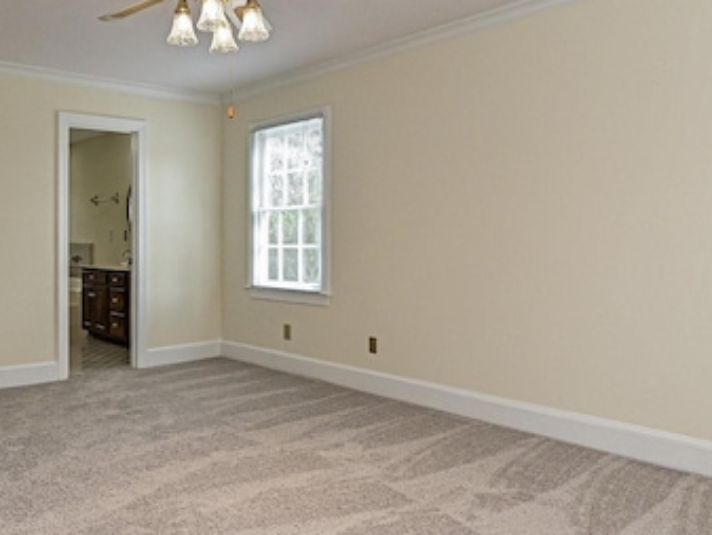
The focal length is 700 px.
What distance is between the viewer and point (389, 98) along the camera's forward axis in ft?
16.2

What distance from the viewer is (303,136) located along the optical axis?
5.75m

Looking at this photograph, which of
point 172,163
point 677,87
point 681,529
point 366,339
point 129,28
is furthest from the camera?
point 172,163

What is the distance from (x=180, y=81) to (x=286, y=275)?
6.17ft

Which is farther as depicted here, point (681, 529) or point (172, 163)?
point (172, 163)

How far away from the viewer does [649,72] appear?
3.60 meters

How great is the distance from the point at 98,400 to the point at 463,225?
2.79 metres

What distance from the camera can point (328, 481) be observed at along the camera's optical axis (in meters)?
3.31

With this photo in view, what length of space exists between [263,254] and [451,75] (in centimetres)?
246

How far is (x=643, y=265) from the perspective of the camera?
12.0 feet

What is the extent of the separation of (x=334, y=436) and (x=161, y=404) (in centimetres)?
139

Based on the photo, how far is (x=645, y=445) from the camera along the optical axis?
3665 mm

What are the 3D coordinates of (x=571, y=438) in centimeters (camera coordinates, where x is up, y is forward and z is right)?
(-94, 396, 118)

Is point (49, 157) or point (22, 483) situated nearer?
point (22, 483)

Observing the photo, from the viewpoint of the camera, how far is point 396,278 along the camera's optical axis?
495 cm

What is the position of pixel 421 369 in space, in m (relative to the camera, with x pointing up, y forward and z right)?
(-0.68, 4.79, 0.43)

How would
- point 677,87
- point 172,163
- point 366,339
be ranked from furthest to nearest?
point 172,163
point 366,339
point 677,87

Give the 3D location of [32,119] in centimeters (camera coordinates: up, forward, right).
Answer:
(116, 529, -255)

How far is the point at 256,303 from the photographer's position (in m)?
6.16

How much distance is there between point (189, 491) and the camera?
314cm

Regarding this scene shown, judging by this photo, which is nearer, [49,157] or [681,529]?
[681,529]

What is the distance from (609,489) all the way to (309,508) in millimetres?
1373

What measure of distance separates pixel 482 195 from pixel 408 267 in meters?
0.78
